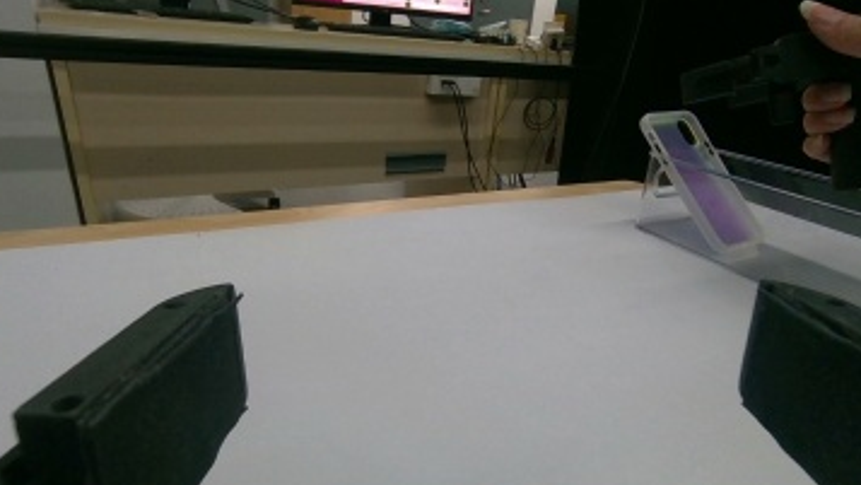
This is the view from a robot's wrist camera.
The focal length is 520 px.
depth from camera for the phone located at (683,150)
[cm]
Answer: The phone located at (683,150) is at a depth of 48 cm.
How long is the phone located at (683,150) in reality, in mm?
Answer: Tip to tip, the phone located at (683,150) measures about 151 mm.
